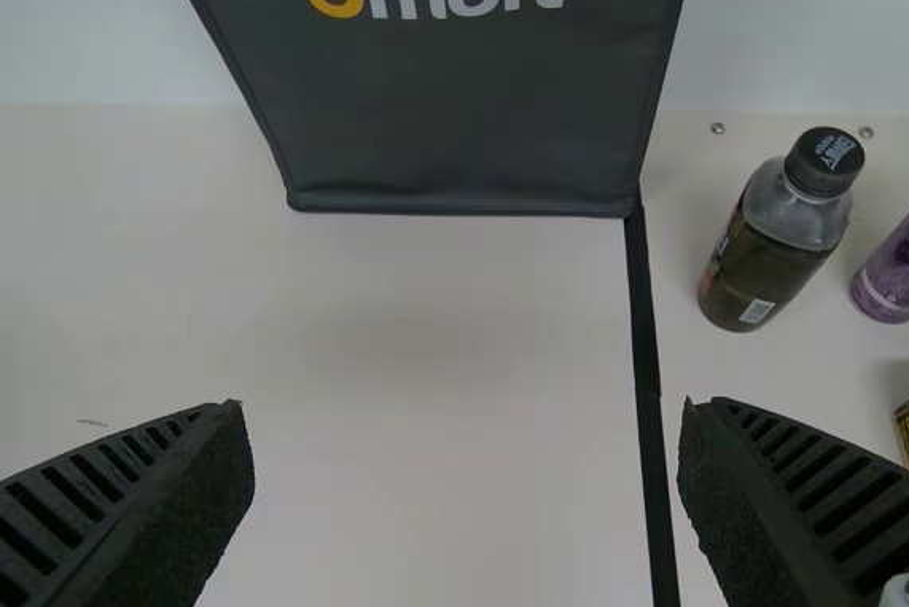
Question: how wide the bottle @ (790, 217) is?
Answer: 0.065 meters.

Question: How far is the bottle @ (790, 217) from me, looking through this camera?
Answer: 0.382 meters.

